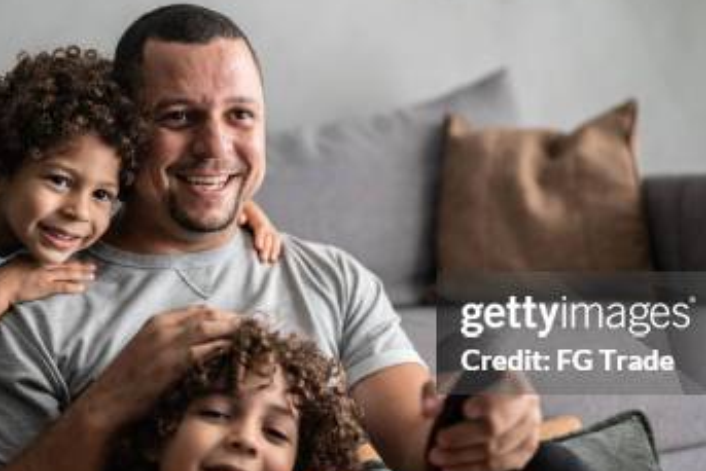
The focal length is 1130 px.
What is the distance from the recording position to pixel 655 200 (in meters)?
2.37

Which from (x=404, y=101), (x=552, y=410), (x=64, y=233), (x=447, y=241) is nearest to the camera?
(x=64, y=233)

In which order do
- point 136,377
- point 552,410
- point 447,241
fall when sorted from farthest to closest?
point 447,241
point 552,410
point 136,377

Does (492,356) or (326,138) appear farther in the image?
(326,138)

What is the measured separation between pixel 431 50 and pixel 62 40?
931 millimetres

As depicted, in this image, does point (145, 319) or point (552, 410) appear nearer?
point (145, 319)

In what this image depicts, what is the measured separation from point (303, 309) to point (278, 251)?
11 cm

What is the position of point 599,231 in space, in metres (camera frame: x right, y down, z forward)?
(0.51, -0.01, 2.35)

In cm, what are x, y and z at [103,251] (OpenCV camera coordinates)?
(-31, 2, 140)

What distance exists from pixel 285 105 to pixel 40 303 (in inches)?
60.3

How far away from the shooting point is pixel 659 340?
213 cm

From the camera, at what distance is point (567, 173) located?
239 centimetres

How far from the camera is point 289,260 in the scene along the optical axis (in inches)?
56.8

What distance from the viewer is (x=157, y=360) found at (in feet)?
3.70

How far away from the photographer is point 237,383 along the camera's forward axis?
1.10 meters

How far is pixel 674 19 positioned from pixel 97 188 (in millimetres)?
2203

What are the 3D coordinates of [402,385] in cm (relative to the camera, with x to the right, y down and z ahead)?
(6, 18, 136)

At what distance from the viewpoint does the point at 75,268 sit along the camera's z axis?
52.6 inches

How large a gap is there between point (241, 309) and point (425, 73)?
165cm

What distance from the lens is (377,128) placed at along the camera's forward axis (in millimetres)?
2524

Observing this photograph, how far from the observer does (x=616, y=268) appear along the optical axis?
2334 mm

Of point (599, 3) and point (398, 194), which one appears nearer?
point (398, 194)

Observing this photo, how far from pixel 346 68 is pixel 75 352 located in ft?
5.47
